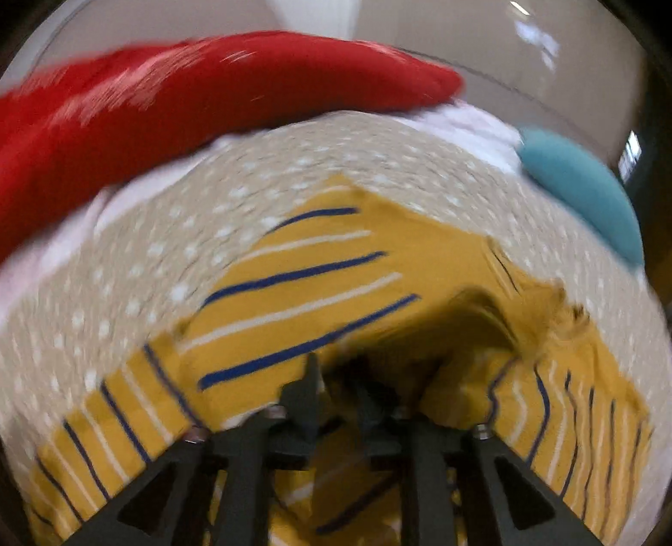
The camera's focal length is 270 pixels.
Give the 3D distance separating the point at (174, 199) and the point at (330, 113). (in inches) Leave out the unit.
12.7
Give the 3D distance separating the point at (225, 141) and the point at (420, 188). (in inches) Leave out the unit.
10.5
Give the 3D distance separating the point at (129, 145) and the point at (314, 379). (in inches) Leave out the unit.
13.5
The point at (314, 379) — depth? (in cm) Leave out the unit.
9.5
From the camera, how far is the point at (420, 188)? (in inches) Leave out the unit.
11.5
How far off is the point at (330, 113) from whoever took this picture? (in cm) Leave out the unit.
41.5
